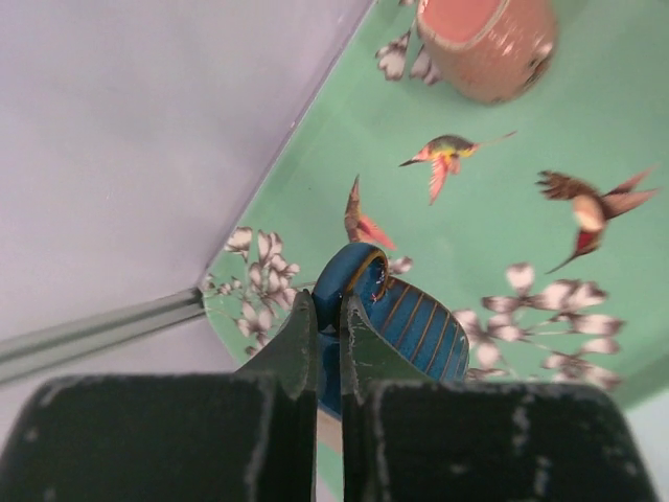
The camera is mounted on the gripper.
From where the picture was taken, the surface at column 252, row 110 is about 34 cm away.
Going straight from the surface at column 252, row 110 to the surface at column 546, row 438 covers 34 cm.
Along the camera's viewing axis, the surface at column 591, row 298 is 26 cm out.
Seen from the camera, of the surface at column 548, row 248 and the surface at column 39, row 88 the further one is the surface at column 548, row 248.
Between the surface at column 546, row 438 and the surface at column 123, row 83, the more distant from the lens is the surface at column 123, row 83.
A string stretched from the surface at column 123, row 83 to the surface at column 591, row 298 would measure 32 cm.
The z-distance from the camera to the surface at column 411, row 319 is 16 cm.
